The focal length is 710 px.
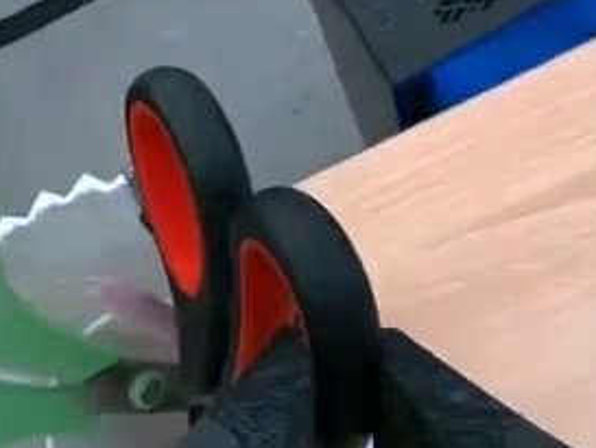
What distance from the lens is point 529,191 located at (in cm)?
27.3

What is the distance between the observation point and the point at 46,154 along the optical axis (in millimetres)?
1391

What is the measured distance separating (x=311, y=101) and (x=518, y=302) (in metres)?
1.04

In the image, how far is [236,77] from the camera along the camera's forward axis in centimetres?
133.1

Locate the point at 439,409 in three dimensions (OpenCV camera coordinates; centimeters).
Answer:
(1.5, 2.0, 7.7)

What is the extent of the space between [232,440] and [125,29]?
4.811 ft

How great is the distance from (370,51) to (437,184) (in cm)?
39.3

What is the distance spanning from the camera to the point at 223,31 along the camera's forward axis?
1.37 meters

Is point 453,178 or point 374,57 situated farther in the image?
point 374,57

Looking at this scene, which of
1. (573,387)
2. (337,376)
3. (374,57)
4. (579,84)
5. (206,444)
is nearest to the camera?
(206,444)

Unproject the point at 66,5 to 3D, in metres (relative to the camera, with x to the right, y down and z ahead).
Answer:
(-0.493, -0.464, 1.496)

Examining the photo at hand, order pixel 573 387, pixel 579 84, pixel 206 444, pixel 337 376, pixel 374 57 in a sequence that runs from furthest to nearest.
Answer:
1. pixel 374 57
2. pixel 579 84
3. pixel 573 387
4. pixel 337 376
5. pixel 206 444

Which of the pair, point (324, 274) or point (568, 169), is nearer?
point (324, 274)

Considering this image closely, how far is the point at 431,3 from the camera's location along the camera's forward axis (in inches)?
25.44

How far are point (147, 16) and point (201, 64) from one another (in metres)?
0.18

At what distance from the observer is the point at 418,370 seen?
88 millimetres

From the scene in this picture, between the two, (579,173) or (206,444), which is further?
(579,173)

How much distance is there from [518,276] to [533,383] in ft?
0.13

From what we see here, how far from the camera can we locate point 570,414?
24.8cm

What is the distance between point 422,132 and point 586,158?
0.06 meters

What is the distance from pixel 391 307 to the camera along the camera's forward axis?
0.895ft

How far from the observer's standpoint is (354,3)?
2.182ft

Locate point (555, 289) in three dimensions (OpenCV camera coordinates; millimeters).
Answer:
(94, 24, 261)
